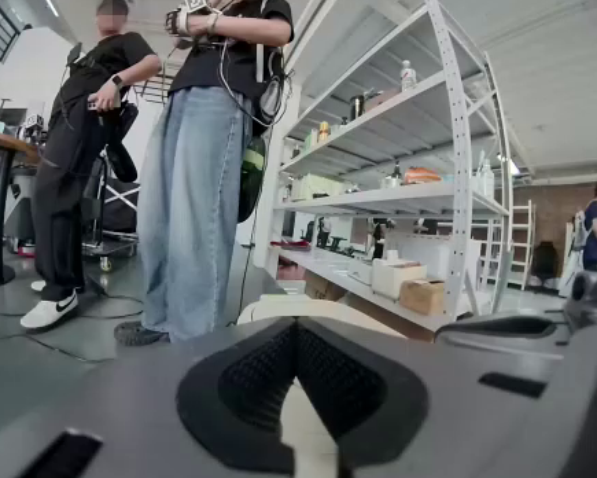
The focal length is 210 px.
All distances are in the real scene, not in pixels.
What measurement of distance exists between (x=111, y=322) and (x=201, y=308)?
1.954 ft

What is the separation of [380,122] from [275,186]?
139.6cm

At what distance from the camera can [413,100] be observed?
681 millimetres

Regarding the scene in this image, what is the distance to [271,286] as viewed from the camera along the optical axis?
5.751ft

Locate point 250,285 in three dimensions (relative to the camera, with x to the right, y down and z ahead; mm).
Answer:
(-400, 392, 1714)

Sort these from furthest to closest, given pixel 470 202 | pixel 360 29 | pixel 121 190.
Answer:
pixel 121 190, pixel 360 29, pixel 470 202

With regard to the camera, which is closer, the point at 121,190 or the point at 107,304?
the point at 107,304

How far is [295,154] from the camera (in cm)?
181.2

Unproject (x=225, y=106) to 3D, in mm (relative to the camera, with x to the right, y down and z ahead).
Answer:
(-228, -410, 544)

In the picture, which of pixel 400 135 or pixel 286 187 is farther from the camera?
pixel 286 187

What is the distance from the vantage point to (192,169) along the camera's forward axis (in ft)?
1.753

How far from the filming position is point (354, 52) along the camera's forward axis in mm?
1686

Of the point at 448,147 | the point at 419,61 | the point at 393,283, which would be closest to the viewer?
the point at 393,283

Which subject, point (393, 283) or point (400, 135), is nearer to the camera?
point (393, 283)

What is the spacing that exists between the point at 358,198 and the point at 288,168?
1169 millimetres

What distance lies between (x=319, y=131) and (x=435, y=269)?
1249 millimetres

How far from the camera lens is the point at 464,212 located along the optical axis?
1.663ft

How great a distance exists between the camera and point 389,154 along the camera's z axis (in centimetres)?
134.9

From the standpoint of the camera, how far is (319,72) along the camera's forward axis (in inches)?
81.40

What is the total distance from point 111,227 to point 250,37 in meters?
2.125

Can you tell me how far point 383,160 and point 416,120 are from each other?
2.114ft

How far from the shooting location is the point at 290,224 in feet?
25.140

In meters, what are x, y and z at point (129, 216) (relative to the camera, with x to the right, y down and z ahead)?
(-1.683, -0.184, 1.708)
